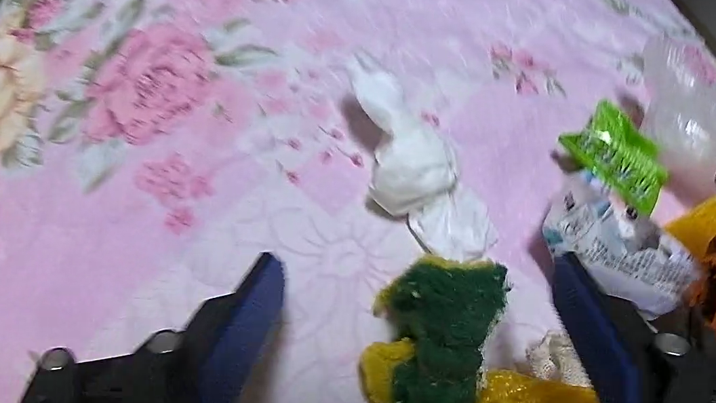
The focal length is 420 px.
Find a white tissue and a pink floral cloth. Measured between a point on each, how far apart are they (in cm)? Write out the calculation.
White tissue: at (416, 174), depth ≈ 16.0 cm
Pink floral cloth: at (149, 119), depth ≈ 17.0 cm
Offset across the image ≈ 12.9 cm
Depth offset = 17.0 - 16.0 = 1.0 cm
Total distance = √(offset across the image² + depth offset²) = √(12.9² + 1.0²) = 12.9 cm
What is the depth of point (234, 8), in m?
0.224
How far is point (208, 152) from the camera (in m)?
0.168
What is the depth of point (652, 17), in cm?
34.5
